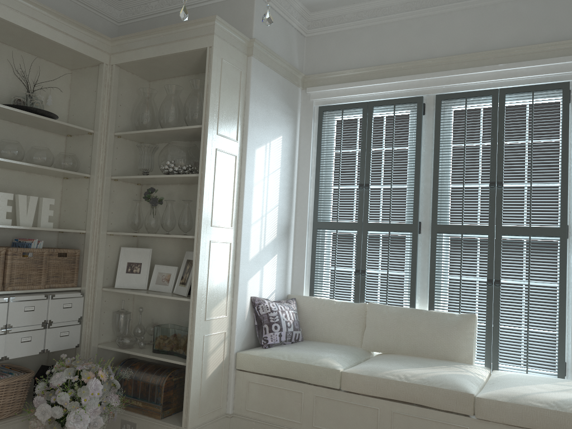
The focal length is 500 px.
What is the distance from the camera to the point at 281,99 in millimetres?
3941

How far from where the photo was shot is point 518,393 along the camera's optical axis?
265 centimetres

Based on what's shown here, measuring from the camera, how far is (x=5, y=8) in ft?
9.81

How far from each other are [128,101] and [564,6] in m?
3.16

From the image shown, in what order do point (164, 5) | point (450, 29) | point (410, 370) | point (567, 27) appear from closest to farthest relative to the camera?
point (410, 370) → point (567, 27) → point (450, 29) → point (164, 5)

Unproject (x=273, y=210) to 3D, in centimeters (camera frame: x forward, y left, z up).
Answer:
(385, 10, 3)

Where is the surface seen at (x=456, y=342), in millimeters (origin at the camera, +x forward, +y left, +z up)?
(3322, -1141, -856)

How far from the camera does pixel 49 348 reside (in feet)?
10.7

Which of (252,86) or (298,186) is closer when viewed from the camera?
(252,86)

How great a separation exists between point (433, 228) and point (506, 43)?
140 cm

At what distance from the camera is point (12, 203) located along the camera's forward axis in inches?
135

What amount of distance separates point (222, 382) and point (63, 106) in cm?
238

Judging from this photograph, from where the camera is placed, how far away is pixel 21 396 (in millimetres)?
3151

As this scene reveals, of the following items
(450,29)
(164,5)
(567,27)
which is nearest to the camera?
(567,27)

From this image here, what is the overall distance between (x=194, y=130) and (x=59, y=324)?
159 centimetres

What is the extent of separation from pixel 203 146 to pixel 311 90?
4.50 feet

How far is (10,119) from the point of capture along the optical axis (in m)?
3.34

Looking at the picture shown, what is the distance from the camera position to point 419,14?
3798 mm

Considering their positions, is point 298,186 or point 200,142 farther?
point 298,186

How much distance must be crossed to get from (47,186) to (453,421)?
3.16 m

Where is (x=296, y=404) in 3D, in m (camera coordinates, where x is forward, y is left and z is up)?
(3.19, -0.07, -1.22)

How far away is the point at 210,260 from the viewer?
3.23 meters
